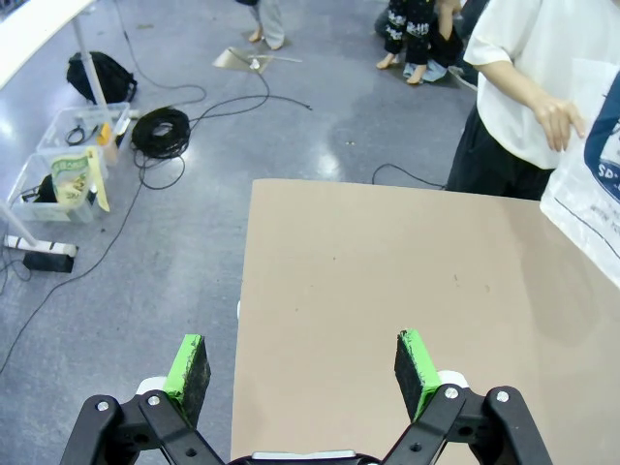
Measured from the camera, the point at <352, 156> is 1820 millimetres away.
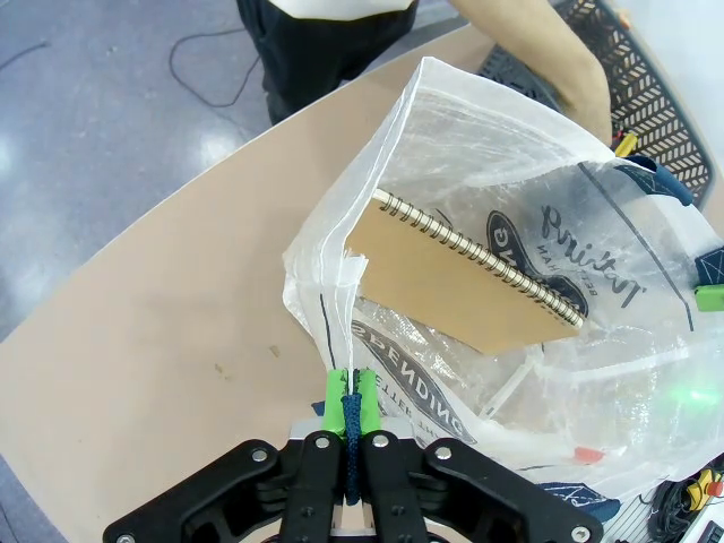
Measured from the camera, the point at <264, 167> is 402 millimetres away.
